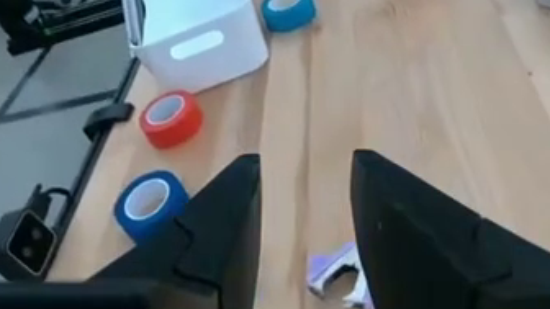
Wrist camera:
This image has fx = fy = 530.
> Not the pixel distance, the real one: how far is the blue tape roll located at (154, 198) from the red tape roll located at (172, 116)?
9.9 cm
> What's the grasp width for the red tape roll located at (172, 116)?
5.8 cm
> Camera distance of the blue tape roll located at (154, 198)?
44.6 cm
